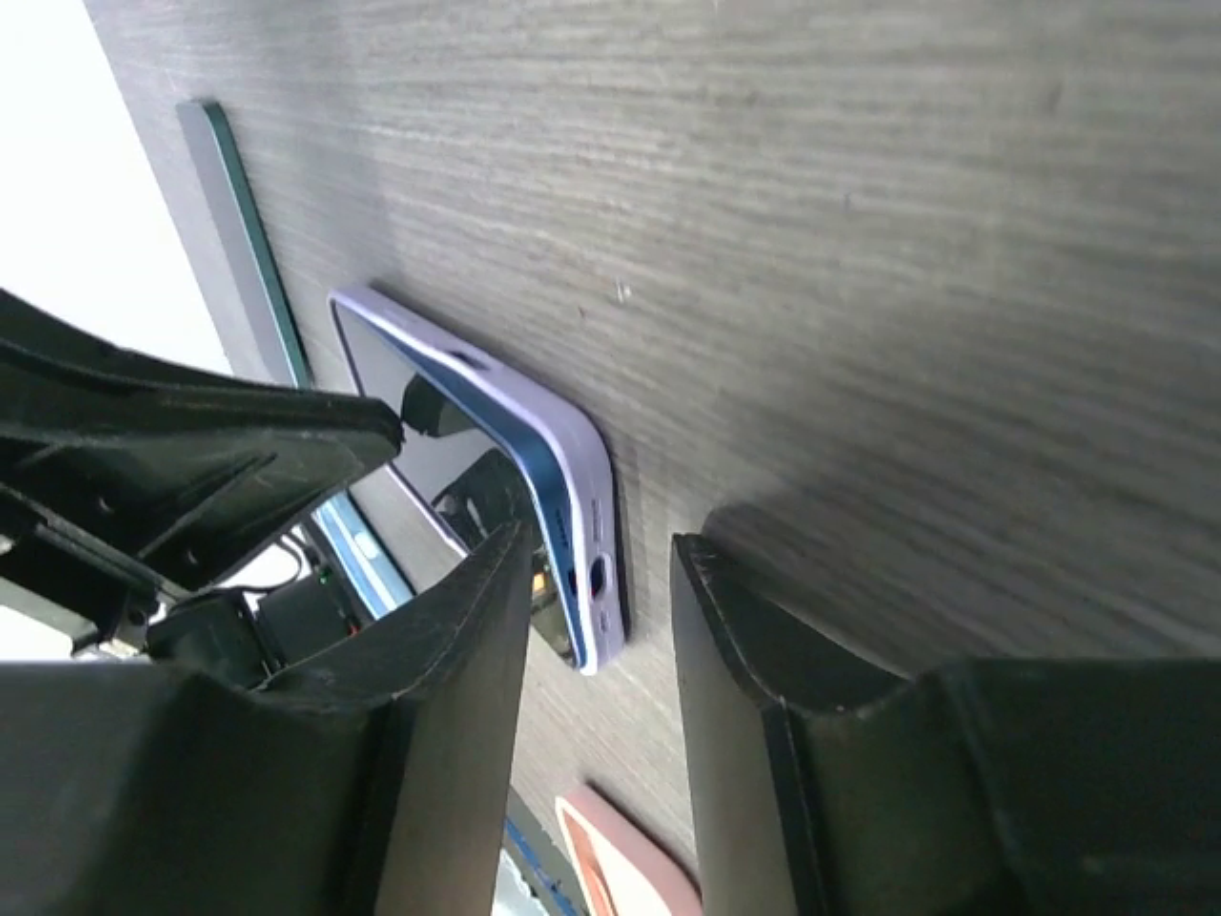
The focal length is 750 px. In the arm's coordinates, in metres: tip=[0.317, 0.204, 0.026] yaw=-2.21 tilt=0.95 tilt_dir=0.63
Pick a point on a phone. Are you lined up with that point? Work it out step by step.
Phone: at (502, 449)
Spot straight below the gripper: (657, 517)
Gap right in the picture ≈ -0.030 m
Gap up in the picture ≈ 0.009 m
Picture right, in the arm's axes = (cos(yaw), sin(yaw)) = (cos(-2.21), sin(-2.21)) = (-0.597, -0.803)
Picture up, in the arm's axes = (-sin(yaw), cos(yaw)) = (0.803, -0.597)
Move = gap right · picture right + gap up · picture up = -0.030 · (-0.597, -0.803) + 0.009 · (0.803, -0.597) = (0.025, 0.019) m
New position = tip + move = (0.317, 0.204) + (0.025, 0.019) = (0.342, 0.223) m
Distance to move = √(0.025² + 0.019²) = 0.031 m
Lined up (within 0.02 m)? 0.031 ≥ 0.02, so no
